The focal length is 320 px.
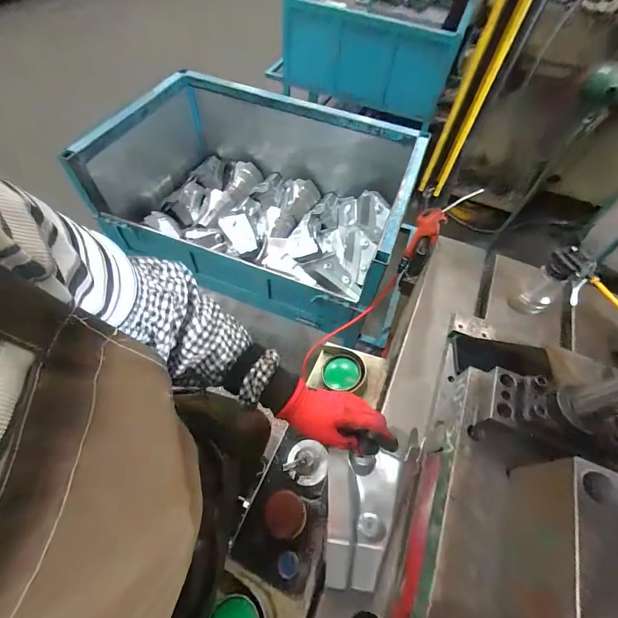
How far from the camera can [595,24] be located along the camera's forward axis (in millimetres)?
1619

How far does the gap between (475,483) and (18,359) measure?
0.454 m

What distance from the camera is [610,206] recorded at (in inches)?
81.12

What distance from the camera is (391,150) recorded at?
1216mm

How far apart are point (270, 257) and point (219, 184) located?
1.649ft

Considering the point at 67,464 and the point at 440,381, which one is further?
the point at 440,381

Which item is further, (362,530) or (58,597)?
(362,530)

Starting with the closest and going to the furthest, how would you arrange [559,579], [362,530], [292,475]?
[559,579] → [362,530] → [292,475]

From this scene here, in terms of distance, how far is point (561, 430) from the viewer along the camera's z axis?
359 millimetres

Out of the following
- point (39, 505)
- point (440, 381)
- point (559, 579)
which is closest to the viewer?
point (39, 505)

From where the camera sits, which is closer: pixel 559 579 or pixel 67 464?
pixel 67 464

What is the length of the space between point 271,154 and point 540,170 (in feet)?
5.491

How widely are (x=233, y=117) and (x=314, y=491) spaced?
1.351 metres

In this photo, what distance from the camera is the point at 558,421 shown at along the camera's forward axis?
361mm

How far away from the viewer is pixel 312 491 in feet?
1.639

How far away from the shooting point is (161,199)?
1.265 m

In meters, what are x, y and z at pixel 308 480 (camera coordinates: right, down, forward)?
(-0.001, 0.269, 0.507)

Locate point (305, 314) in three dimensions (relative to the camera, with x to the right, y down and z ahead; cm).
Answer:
(-1.1, 2.0, 110.8)

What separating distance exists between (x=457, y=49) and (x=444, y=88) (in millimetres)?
343

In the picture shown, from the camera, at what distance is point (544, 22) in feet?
5.094

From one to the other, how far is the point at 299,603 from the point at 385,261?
67.0cm

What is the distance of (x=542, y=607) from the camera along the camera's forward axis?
302 mm

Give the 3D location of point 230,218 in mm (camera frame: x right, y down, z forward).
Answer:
(-287, -333, 1186)
